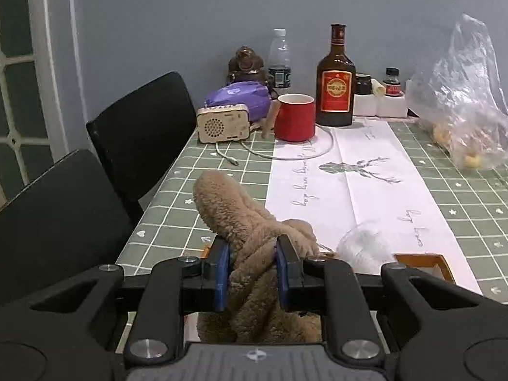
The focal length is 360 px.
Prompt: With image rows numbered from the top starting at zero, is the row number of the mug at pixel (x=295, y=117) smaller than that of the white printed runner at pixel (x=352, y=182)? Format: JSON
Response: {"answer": "yes"}

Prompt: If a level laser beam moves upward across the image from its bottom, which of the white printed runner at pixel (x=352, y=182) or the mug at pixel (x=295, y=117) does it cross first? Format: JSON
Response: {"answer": "the white printed runner"}

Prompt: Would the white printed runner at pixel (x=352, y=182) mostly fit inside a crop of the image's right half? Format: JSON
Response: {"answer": "yes"}

